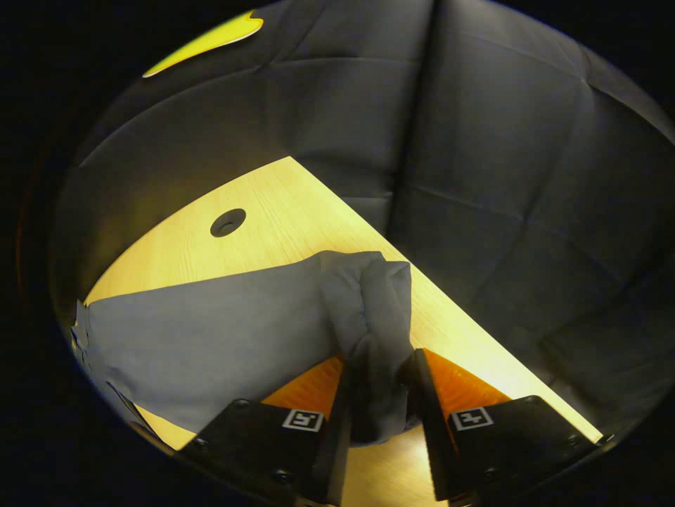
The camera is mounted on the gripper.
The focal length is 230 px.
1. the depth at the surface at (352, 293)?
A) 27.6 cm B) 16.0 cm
B)
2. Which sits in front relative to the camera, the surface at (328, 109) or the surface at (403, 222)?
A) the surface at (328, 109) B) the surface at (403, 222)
A)
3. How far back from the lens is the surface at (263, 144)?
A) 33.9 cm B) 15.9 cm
A)
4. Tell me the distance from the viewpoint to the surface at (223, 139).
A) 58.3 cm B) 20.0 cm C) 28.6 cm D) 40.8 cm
C)
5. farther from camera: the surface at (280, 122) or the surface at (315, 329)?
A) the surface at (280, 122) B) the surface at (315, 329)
A)
